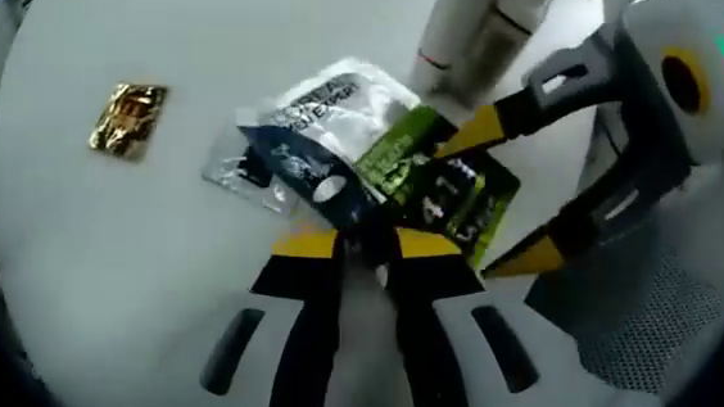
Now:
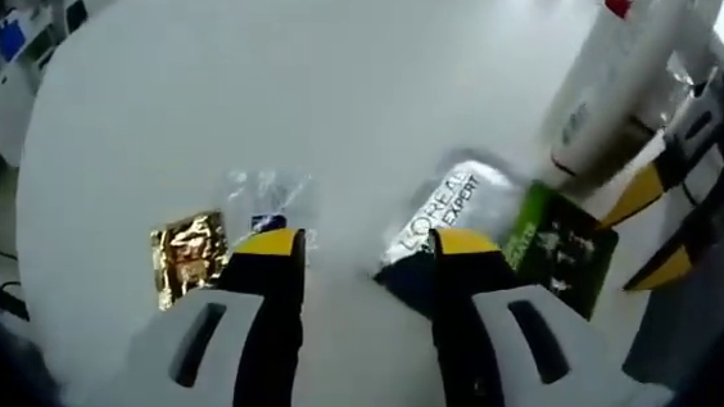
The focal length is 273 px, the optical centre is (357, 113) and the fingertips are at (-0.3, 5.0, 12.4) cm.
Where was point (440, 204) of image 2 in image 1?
[316, 99]
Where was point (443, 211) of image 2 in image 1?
[313, 105]
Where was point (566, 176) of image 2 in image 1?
[437, 72]
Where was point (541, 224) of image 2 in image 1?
[420, 140]
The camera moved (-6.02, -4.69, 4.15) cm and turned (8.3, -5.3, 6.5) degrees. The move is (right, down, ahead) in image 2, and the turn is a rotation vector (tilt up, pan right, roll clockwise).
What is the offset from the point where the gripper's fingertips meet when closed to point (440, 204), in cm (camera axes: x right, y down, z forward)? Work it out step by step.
Same point in image 1: (316, 99)
Lens distortion: small
Corrected for the turn = (316, 99) rotated by (-8.3, 5.3, -6.5) degrees = (342, 142)
Disparity in x = 342 - 440 = -98 px
Pixels from centre = 342 - 357 = -15 px
Depth = (focal length * move right - pixels from centre * move ahead) / disparity = (273 * (-6.02) - (-15) * 4.15) / (-98) = (-1643.46 - (-62.25)) / (-98) = -1581.21 / (-98) = 16.1 cm
Right of the camera ≈ 5.3 cm
Down from the camera ≈ 5.8 cm
From the fingertips = (right, down, depth) - fingertips = (5.3, 5.8, 16.1) - (-0.3, 5.0, 12.4) = (5.6, 0.8, 3.7) cm
Between the fingers? no
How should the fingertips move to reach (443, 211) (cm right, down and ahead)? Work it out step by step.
Same point in image 1: (313, 105)
Lens distortion: small
Corrected for the turn = (313, 105) rotated by (-8.3, 5.3, -6.5) degrees = (340, 148)
Disparity in x = 340 - 443 = -103 px
Pixels from centre = 340 - 357 = -17 px
Depth = (focal length * move right - pixels from centre * move ahead) / disparity = (273 * (-6.02) - (-17) * 4.15) / (-103) = (-1643.46 - (-70.55)) / (-103) = -1572.91 / (-103) = 15.3 cm
Right of the camera ≈ 5.2 cm
Down from the camera ≈ 6.0 cm
From the fingertips = (right, down, depth) - fingertips = (5.2, 6.0, 15.3) - (-0.3, 5.0, 12.4) = (5.5, 1.0, 2.9) cm
Between the fingers? no
